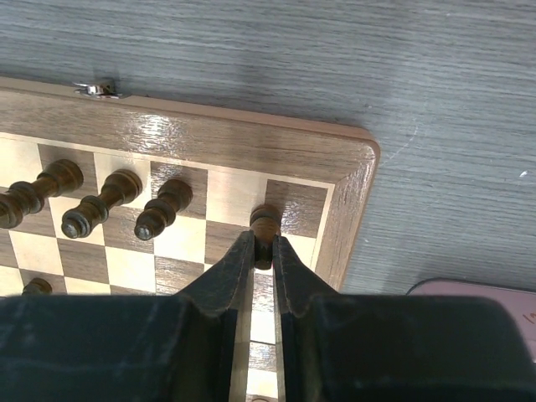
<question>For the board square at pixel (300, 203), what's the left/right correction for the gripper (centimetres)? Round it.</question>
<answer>2 centimetres to the right</answer>
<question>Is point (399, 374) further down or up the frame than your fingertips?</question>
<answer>down</answer>
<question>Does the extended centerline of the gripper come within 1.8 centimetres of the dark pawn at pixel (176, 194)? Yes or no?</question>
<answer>no</answer>
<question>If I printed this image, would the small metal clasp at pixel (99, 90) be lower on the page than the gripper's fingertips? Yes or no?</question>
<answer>no</answer>
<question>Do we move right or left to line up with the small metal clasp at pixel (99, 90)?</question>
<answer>left</answer>
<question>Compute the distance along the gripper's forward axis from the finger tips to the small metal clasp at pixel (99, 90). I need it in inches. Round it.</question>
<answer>3 inches</answer>
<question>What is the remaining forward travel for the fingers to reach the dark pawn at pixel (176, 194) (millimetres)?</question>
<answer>24 millimetres</answer>
